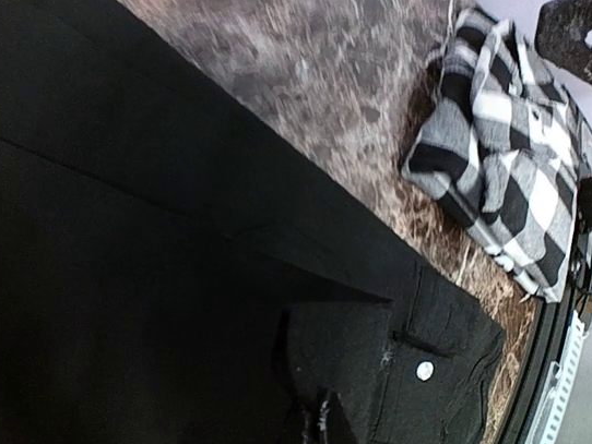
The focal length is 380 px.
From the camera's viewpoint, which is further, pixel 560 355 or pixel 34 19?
pixel 560 355

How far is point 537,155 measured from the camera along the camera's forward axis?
26.6 cm

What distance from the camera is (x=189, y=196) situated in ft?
0.577

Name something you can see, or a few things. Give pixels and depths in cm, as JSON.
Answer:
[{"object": "small white button", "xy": [423, 371], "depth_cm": 21.2}]

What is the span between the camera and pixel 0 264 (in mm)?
126

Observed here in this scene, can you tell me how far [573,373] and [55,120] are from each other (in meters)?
0.504

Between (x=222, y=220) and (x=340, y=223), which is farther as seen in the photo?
(x=340, y=223)

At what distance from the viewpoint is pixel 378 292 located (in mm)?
210

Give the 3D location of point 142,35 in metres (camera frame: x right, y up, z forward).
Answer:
(-0.087, 0.104, 0.180)

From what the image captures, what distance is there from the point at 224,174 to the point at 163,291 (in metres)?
0.066

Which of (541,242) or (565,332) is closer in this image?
(541,242)

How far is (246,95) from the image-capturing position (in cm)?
20.6

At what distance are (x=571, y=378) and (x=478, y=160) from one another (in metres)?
0.287

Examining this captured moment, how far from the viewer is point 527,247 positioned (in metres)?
0.246

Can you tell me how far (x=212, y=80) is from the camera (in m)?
0.195

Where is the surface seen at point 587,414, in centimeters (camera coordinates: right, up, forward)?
(36.0, -24.5, 32.6)

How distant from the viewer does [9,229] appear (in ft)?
0.427

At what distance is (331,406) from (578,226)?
415 millimetres
